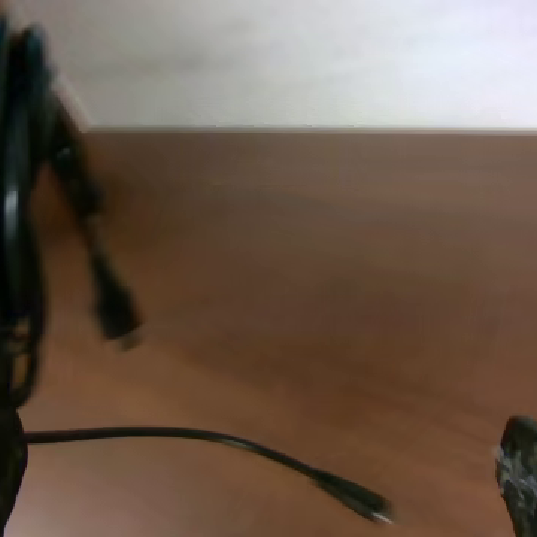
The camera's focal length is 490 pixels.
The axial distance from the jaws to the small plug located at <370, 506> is 7.1 inches.
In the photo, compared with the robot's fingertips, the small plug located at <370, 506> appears lower.
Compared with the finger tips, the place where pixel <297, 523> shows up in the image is lower.
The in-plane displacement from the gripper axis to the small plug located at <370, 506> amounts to 3.0 inches right and 9.4 inches down.
